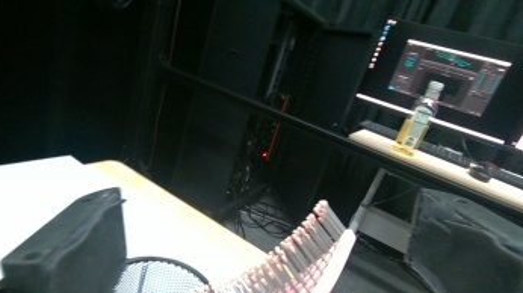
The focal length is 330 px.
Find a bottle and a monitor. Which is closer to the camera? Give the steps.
Bottle: pixel (413, 130), depth ≈ 108.3 cm
Monitor: pixel (487, 68), depth ≈ 122.9 cm
Comparison: 108.3 < 122.9
Answer: bottle
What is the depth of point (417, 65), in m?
1.34
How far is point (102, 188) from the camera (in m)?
0.53
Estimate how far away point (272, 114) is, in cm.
112.4
